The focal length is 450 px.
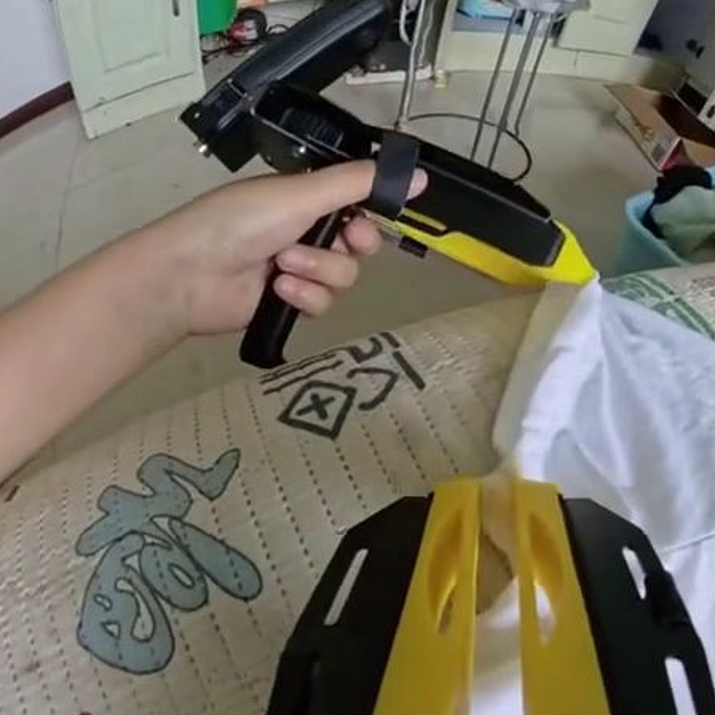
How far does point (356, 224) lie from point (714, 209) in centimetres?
72.9

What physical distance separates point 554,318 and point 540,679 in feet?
0.661

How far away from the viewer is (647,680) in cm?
4.6

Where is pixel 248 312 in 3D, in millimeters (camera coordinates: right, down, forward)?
(-54, -23, 229)

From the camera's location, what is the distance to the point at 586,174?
1243 millimetres

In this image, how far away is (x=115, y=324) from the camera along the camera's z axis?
7.45 inches

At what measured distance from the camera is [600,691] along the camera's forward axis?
0.046 metres

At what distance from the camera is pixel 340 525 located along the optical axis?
0.553 feet

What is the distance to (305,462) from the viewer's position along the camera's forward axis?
189 mm

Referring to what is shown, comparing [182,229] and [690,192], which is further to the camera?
[690,192]

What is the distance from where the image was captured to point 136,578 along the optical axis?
0.158 meters

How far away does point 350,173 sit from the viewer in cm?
20.3

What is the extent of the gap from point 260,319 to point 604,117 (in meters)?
1.882

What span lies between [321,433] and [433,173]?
0.129 meters

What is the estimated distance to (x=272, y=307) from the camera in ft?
0.757

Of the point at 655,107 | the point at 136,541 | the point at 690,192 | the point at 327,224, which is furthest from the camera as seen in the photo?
the point at 655,107

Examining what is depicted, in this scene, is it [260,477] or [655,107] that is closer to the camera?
[260,477]

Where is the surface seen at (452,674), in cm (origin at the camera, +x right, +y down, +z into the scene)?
(1.2, 4.9, 5.7)

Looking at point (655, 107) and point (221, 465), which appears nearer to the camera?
point (221, 465)

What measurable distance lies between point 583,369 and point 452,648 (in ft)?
0.602

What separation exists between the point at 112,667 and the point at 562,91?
2.110 metres

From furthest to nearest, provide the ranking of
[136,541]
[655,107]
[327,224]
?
[655,107]
[327,224]
[136,541]

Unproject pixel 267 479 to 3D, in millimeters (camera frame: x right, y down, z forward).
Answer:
(-38, 48, 183)
